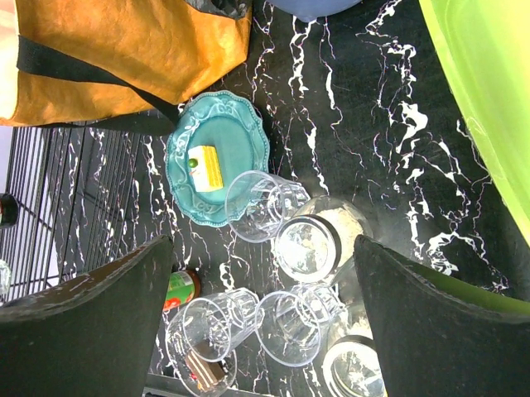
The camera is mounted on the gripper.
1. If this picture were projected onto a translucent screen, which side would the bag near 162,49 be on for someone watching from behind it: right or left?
Right.
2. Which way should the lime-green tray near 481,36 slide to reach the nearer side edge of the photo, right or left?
Right.
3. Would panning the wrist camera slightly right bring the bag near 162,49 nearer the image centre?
No.
